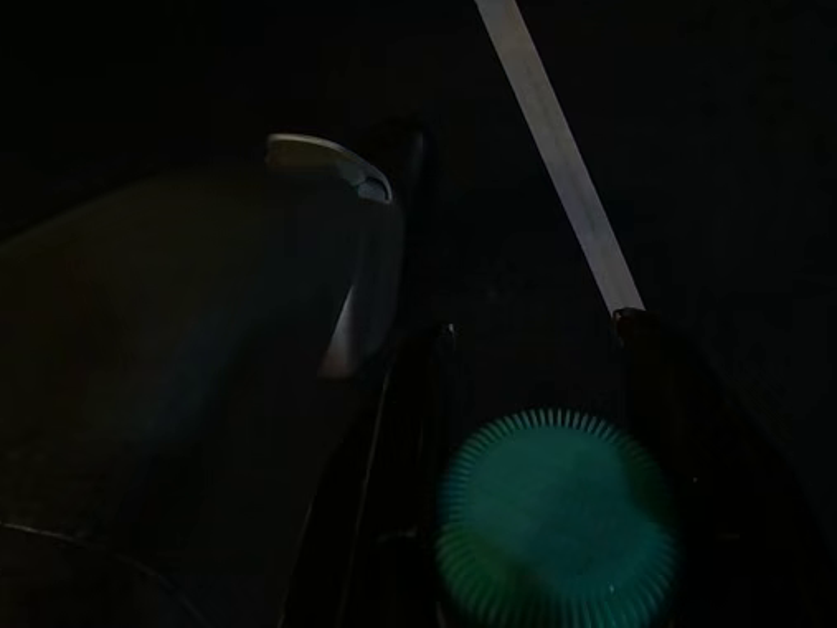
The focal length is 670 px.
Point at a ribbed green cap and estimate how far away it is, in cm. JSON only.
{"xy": [553, 523], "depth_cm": 6.9}
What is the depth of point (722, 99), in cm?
56.5
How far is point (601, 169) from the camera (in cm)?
57.3
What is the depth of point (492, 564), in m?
0.067
